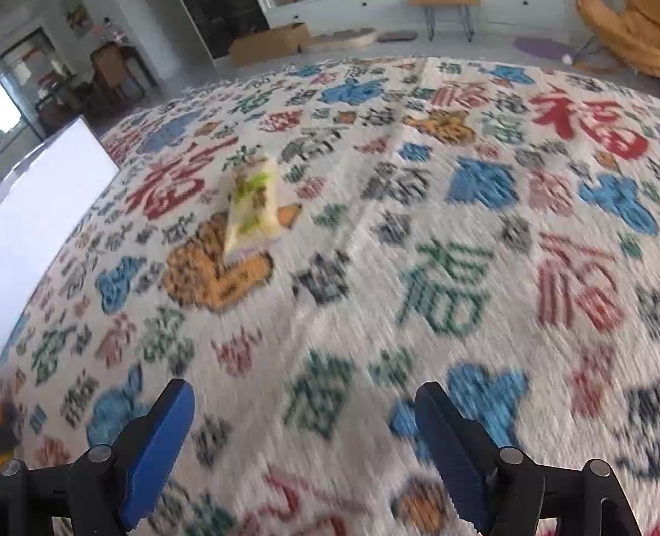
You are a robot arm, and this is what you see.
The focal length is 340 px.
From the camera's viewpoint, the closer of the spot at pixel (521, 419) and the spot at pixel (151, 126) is the spot at pixel (521, 419).
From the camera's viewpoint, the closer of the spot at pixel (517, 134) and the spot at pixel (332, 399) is the spot at pixel (332, 399).
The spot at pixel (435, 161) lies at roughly 22 centimetres from the camera.
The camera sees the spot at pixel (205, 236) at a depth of 23 centimetres.
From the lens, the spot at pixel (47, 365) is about 20 centimetres away.
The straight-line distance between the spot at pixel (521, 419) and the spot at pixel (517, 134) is 21 centimetres.
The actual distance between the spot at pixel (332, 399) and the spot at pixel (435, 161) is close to 17 centimetres.
